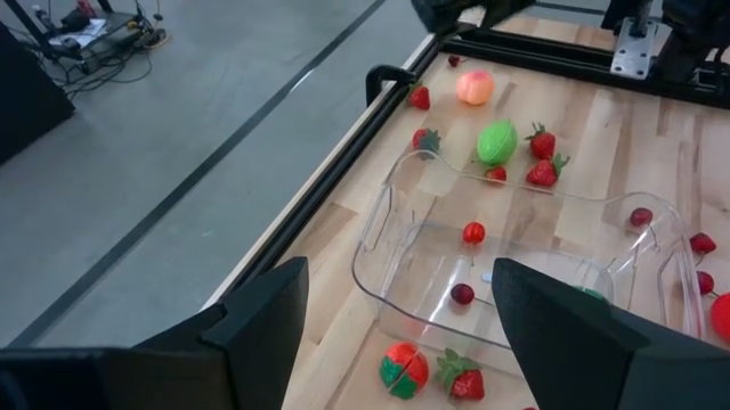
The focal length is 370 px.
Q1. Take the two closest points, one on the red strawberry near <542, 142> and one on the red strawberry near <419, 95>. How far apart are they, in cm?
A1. 15.3 centimeters

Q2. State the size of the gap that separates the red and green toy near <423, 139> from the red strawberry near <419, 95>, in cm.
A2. 7.6 centimeters

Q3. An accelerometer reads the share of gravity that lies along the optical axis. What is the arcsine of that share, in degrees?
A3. 52°

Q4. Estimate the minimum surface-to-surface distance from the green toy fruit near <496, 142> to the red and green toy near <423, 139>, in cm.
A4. 5.1 centimeters

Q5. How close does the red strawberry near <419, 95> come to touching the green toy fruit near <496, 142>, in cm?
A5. 11.4 centimeters

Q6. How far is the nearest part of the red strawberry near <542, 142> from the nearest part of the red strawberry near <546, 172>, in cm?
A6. 2.6 centimeters

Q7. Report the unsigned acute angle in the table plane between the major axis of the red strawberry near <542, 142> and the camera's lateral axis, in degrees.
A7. 86°

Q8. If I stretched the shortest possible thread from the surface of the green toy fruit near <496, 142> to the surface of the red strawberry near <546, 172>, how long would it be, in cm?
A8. 3.0 centimeters

